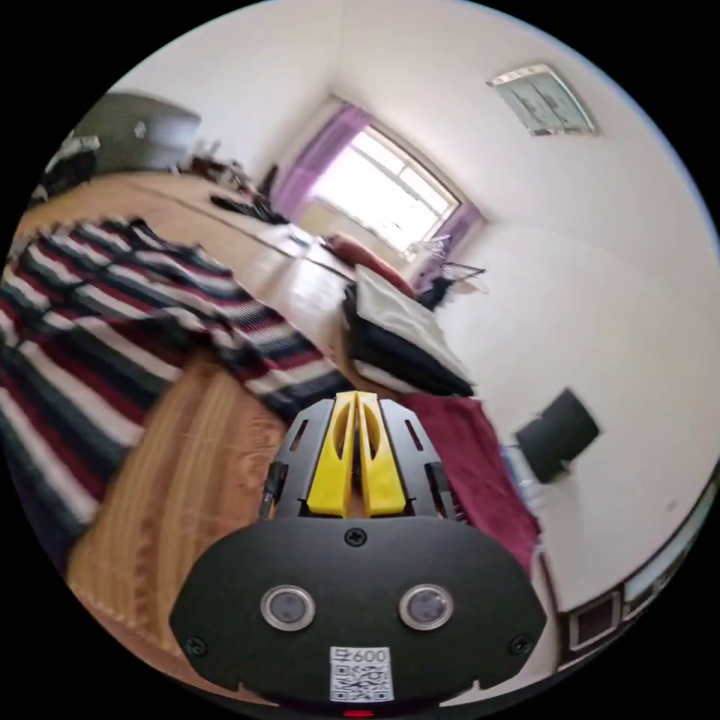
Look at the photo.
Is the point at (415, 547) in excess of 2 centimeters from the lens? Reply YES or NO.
YES
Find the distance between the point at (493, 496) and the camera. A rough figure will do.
34 centimeters
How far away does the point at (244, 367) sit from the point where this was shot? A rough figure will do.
28 centimeters
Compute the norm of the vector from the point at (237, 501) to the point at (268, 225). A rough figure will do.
135 centimeters
